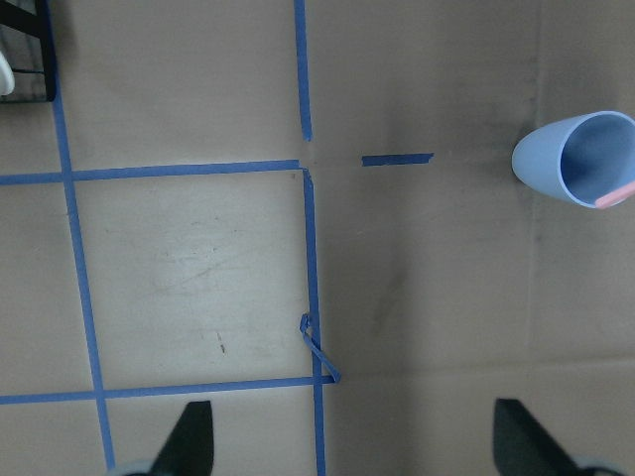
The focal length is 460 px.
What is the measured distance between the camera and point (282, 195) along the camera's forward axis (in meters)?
0.47

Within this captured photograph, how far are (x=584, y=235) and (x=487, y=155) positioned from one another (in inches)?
5.56

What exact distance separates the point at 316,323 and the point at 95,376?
9.72 inches

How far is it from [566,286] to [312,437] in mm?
331

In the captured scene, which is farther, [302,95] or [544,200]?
[544,200]

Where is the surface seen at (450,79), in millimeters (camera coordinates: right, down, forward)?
(128, -157, 455)

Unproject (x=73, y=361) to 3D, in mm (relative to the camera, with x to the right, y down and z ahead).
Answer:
(-268, 134, 495)

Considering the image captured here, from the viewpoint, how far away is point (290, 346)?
1.651 ft

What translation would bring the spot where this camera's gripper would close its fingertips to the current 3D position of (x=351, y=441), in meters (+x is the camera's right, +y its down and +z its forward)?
(0.023, 0.178, 0.369)

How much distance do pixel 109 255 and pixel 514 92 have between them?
0.44m

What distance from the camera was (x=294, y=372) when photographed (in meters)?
0.51

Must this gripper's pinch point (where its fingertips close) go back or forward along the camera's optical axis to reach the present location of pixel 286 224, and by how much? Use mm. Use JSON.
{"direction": "forward", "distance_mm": 316}

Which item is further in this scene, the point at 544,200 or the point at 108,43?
the point at 544,200

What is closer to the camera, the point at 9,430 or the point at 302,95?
the point at 302,95

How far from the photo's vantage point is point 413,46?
1.467 feet

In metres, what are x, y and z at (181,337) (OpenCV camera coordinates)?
(-0.152, 0.108, 0.496)

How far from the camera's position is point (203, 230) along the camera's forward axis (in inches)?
18.66

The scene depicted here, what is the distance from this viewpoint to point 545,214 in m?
0.49

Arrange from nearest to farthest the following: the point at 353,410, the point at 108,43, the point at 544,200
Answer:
the point at 108,43 < the point at 544,200 < the point at 353,410

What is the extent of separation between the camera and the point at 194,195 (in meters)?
0.47

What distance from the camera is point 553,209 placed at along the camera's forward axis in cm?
48.6

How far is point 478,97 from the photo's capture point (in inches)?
18.10

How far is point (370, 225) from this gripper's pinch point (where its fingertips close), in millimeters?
330

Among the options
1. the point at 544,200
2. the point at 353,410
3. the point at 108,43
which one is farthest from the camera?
the point at 353,410

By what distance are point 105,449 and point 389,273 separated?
0.38m

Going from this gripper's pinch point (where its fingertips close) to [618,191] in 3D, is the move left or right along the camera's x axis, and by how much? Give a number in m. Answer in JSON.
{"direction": "right", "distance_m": 0.239}

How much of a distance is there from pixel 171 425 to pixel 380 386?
0.786ft
